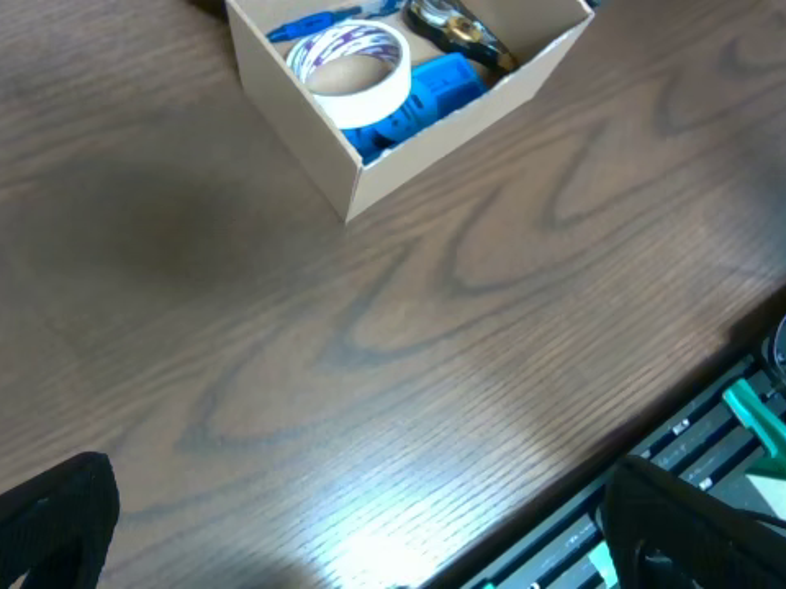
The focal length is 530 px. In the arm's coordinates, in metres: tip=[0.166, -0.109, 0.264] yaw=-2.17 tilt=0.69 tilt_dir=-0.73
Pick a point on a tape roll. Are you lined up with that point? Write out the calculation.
Tape roll: pixel (357, 38)
Going straight down, the gripper lands at: (310, 434)
Offset right in the image ≈ 0.026 m
Offset up in the image ≈ 0.292 m
Image right, in the arm's axes = (cos(yaw), sin(yaw)) = (cos(-2.17), sin(-2.17)) = (-0.564, -0.826)
Image up, in the arm's axes = (-sin(yaw), cos(yaw)) = (0.826, -0.564)
Move = offset right · image right + offset up · image up = 0.026 · (-0.564, -0.826) + 0.292 · (0.826, -0.564) = (0.227, -0.186) m
Target = tip + move = (0.166, -0.109) + (0.227, -0.186) = (0.393, -0.295) m
Distance to move = √(0.227² + (-0.186)²) = 0.293 m
Lined up (within 0.02 m)? 0.293 ≥ 0.02, so no
